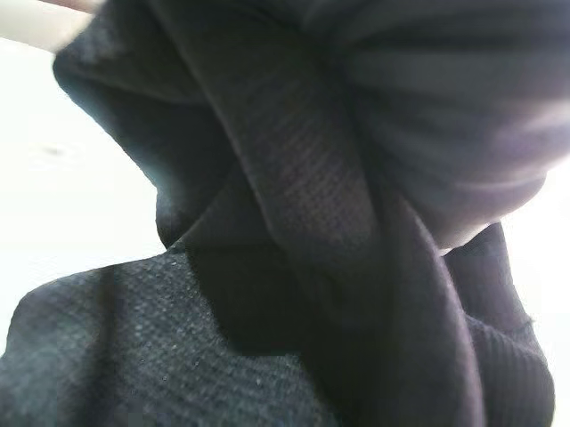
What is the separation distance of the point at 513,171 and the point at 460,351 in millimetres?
37

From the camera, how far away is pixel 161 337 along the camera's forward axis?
60 mm

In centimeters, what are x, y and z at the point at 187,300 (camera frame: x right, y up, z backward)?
(-2.3, -1.6, -6.3)

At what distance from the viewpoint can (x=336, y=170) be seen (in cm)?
5.7

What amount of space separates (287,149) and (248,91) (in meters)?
0.013

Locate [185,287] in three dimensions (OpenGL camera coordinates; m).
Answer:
(-0.024, -0.013, -0.064)

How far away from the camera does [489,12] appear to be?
4.0cm

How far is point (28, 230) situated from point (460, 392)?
273 mm

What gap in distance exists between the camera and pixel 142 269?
0.219 feet

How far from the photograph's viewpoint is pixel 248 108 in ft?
0.176

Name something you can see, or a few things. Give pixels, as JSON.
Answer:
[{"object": "black cloth", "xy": [267, 221]}]

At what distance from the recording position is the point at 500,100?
0.158ft

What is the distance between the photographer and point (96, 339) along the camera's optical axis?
6.1 cm

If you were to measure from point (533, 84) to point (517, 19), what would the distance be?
0.48 inches

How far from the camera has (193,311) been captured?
0.062 meters
